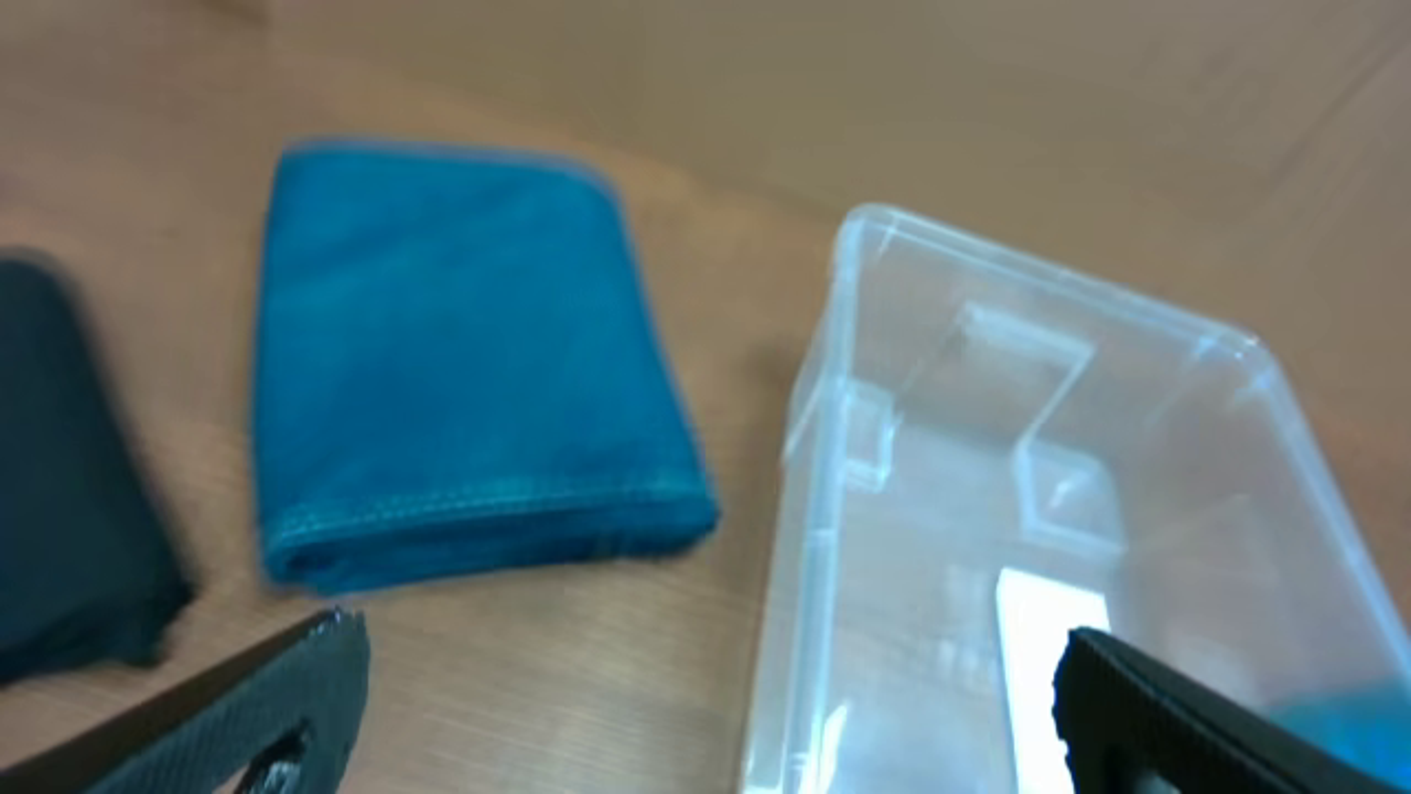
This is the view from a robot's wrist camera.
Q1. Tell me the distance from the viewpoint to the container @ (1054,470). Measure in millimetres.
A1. 512

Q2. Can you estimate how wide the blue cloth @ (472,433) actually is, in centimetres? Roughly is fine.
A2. 21

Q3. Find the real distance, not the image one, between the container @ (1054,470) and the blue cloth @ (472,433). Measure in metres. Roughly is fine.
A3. 0.40

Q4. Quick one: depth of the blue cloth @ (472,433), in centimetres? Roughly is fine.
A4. 35

